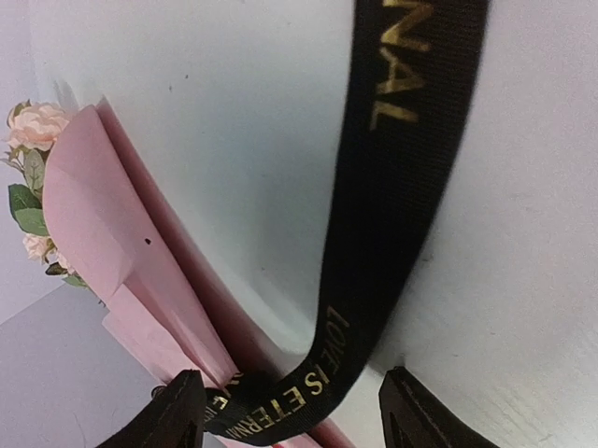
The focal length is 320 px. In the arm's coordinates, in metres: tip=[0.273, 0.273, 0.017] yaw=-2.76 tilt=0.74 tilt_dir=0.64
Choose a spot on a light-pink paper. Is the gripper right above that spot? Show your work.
Light-pink paper: at (98, 221)
Going straight down, the gripper lands at: (328, 354)
Error right in the image ~ -0.111 m
Error up in the image ~ 0.020 m
Image right, in the arm's axes = (cos(yaw), sin(yaw)) = (cos(-2.76), sin(-2.76)) = (-0.928, -0.372)
Image up, in the arm's axes = (-sin(yaw), cos(yaw)) = (0.372, -0.928)
Move = error right * image right + error up * image up = -0.111 * (-0.928, -0.372) + 0.020 * (0.372, -0.928) = (0.110, 0.023) m
Target = tip + move = (0.273, 0.273) + (0.110, 0.023) = (0.383, 0.296) m
Distance to move = sqrt(0.110**2 + 0.023**2) = 0.112 m
Lined up (within 0.02 m)? 0.112 >= 0.02, so no
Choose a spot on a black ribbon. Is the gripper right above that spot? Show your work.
Black ribbon: at (416, 49)
Going straight down, the gripper lands at: (328, 354)
Error right in the image ~ 0.007 m
Error up in the image ~ 0.093 m
Image right, in the arm's axes = (cos(yaw), sin(yaw)) = (cos(-2.76), sin(-2.76)) = (-0.928, -0.372)
Image up, in the arm's axes = (-sin(yaw), cos(yaw)) = (0.372, -0.928)
Move = error right * image right + error up * image up = 0.007 * (-0.928, -0.372) + 0.093 * (0.372, -0.928) = (0.028, -0.089) m
Target = tip + move = (0.273, 0.273) + (0.028, -0.089) = (0.301, 0.184) m
Distance to move = sqrt(0.028**2 + (-0.089)**2) = 0.093 m
Lined up (within 0.02 m)? 0.093 >= 0.02, so no
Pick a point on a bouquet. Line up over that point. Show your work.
Bouquet: at (35, 125)
Going straight down, the gripper lands at: (328, 354)
Error right in the image ~ -0.231 m
Error up in the image ~ 0.053 m
Image right, in the arm's axes = (cos(yaw), sin(yaw)) = (cos(-2.76), sin(-2.76)) = (-0.928, -0.372)
Image up, in the arm's axes = (-sin(yaw), cos(yaw)) = (0.372, -0.928)
Move = error right * image right + error up * image up = -0.231 * (-0.928, -0.372) + 0.053 * (0.372, -0.928) = (0.234, 0.037) m
Target = tip + move = (0.273, 0.273) + (0.234, 0.037) = (0.507, 0.310) m
Distance to move = sqrt(0.234**2 + 0.037**2) = 0.237 m
Already lined up (within 0.02 m)? 0.237 >= 0.02, so no
